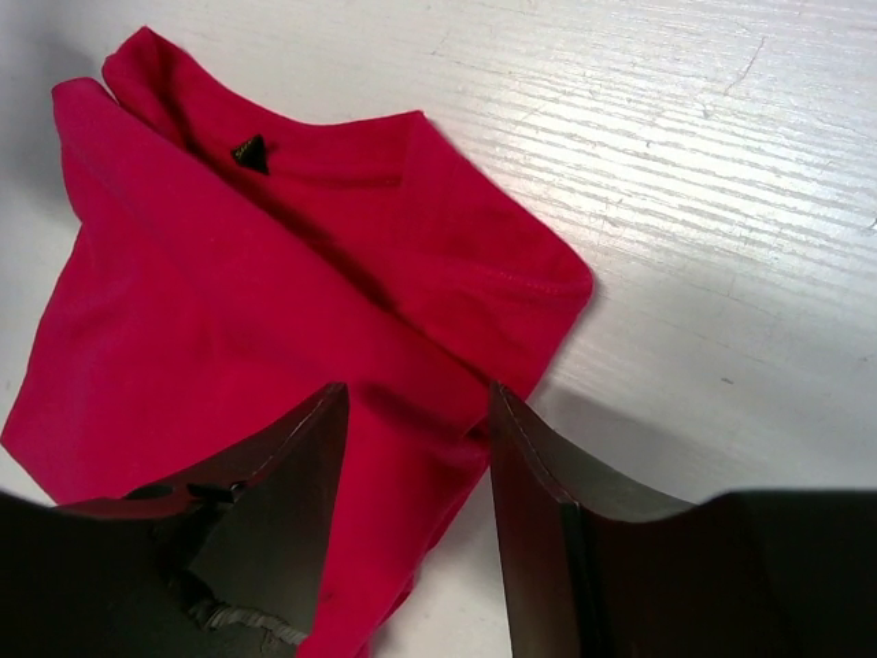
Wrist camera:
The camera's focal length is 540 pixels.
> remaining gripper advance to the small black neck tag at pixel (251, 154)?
11.2 cm.
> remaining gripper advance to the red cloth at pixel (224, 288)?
5.0 cm.
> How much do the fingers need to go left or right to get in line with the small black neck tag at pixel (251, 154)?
Left 7.1 cm.
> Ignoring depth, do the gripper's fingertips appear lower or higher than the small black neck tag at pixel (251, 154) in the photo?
Lower.
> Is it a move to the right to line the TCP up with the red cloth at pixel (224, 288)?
No.
